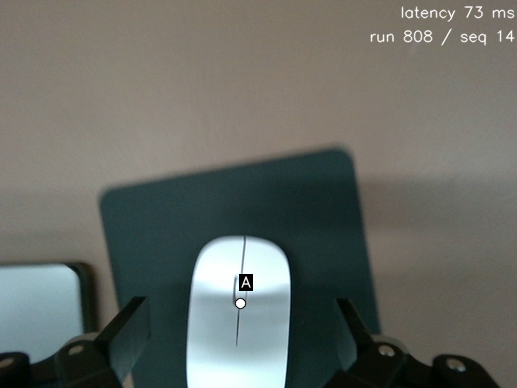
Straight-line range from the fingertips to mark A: 17 millimeters.
